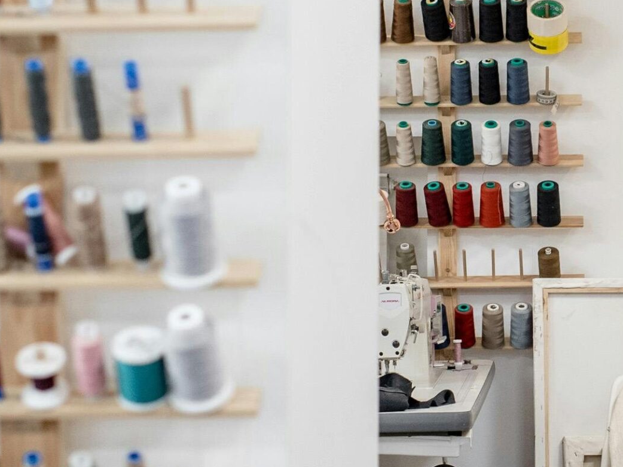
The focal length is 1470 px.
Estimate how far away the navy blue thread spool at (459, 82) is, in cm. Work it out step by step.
Endpoints: (461, 58), (461, 106)
True size ≈ 16.7 cm
Size in the image = 106 - 58 = 48 px
Depth = focal length * true size / size in the image = 1470 * 16.7 / 48 = 511.4 cm
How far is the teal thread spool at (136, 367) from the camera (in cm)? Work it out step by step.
Endpoints: (136, 326), (143, 410)
True size ≈ 11.1 cm
Size in the image = sqrt((143 - 136)^2 + (410 - 326)^2) = 84 px
Depth = focal length * true size / size in the image = 1470 * 11.1 / 84 = 194.2 cm
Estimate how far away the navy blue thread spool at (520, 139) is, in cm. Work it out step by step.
Endpoints: (520, 118), (520, 166)
True size ≈ 16.7 cm
Size in the image = 166 - 118 = 48 px
Depth = focal length * true size / size in the image = 1470 * 16.7 / 48 = 511.4 cm
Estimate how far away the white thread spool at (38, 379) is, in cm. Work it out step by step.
Endpoints: (41, 341), (41, 409)
True size ≈ 9.0 cm
Size in the image = 409 - 341 = 68 px
Depth = focal length * true size / size in the image = 1470 * 9.0 / 68 = 194.6 cm
